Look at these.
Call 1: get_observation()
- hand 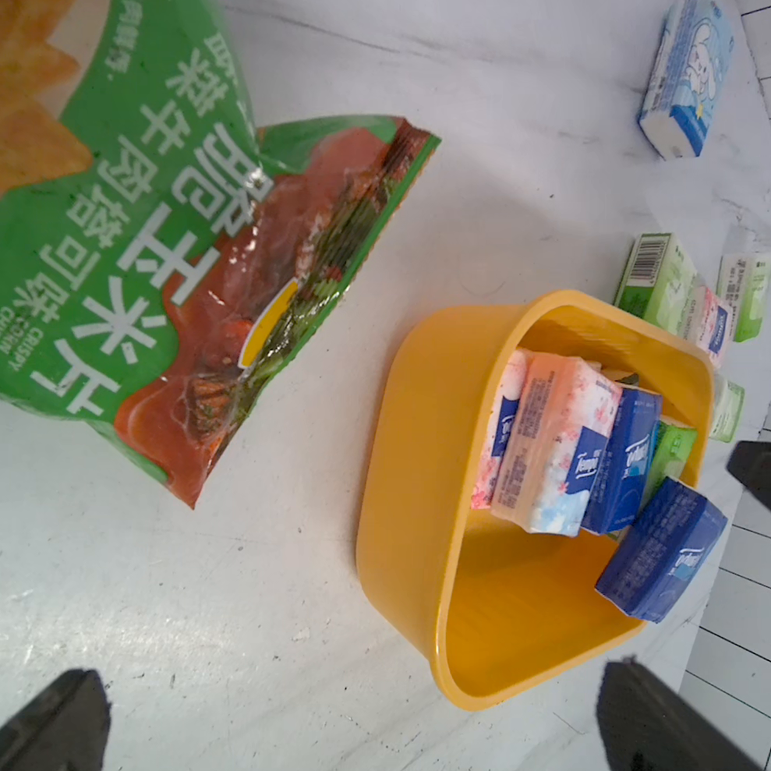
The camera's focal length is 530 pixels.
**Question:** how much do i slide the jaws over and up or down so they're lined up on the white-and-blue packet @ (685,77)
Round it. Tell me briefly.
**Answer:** That's 0.21 m right and 0.10 m up.

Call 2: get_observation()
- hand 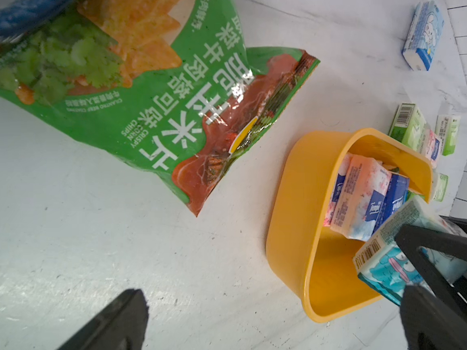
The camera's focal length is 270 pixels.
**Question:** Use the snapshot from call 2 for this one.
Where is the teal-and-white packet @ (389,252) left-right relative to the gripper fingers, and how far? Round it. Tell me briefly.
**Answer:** About 0.08 m right, I think.

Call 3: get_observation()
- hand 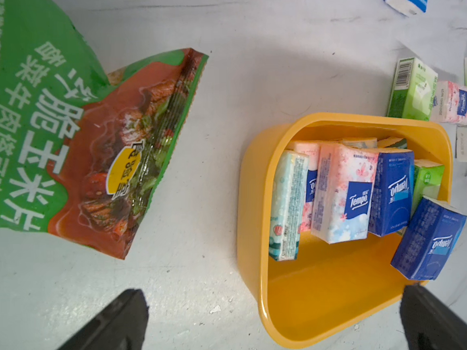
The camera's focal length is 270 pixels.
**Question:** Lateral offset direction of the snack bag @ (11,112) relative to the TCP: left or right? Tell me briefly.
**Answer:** Left, no doubt.

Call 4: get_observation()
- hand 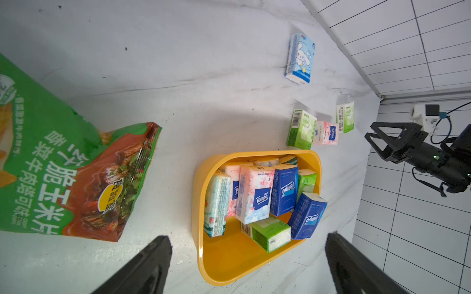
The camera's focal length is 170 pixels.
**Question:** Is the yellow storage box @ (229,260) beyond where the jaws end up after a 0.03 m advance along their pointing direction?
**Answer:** Yes

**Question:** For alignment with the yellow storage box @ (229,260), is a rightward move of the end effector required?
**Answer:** No

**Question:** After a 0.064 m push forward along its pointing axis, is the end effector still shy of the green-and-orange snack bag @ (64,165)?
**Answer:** No

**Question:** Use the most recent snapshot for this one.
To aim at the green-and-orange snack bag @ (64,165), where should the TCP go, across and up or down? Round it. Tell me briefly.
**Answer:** Move the gripper 0.13 m left and 0.03 m up.

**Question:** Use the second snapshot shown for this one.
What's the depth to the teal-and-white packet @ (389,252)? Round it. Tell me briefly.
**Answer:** Approximately 0.19 m.

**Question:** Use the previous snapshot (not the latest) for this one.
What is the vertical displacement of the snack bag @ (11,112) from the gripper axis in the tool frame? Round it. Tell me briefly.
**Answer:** 0.05 m up.

